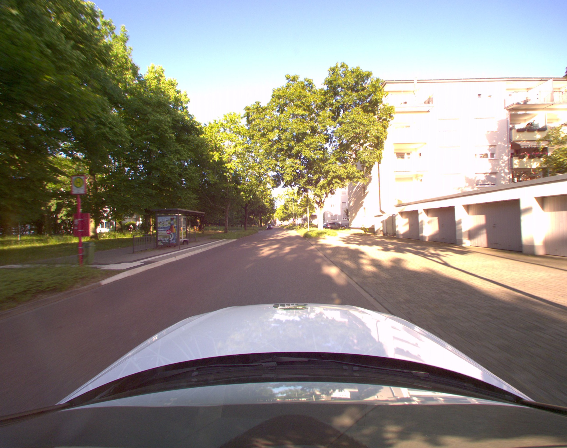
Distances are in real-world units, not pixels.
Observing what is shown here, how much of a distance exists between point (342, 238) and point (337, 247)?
582cm

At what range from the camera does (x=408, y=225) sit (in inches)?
585

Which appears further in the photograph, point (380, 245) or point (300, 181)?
point (300, 181)

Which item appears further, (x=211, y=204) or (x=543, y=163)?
(x=211, y=204)

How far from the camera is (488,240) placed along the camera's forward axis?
902cm

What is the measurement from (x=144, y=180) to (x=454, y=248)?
2093 cm

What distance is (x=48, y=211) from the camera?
10.2 m

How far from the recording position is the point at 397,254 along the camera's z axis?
8615mm

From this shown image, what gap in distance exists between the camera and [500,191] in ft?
26.8

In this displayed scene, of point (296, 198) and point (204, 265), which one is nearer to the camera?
point (204, 265)

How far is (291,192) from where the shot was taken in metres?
67.1

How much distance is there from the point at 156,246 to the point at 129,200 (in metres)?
4.64

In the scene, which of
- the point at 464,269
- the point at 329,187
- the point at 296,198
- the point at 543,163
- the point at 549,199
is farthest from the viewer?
the point at 296,198

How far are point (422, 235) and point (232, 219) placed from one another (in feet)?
165

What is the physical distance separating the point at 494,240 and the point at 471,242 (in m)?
1.06

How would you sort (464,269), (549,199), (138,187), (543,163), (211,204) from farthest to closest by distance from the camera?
(211,204) > (138,187) > (543,163) > (549,199) > (464,269)

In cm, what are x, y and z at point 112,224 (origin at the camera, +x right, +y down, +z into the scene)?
(-4680, 49, 5660)

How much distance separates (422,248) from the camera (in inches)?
387

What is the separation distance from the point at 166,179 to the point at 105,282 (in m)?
12.8

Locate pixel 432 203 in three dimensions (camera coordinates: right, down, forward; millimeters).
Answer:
(8177, -1049, 11959)

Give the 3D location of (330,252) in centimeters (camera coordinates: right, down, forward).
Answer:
(210, 145, 1041)

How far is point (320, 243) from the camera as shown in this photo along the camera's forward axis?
594 inches

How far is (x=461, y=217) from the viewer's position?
9989 millimetres
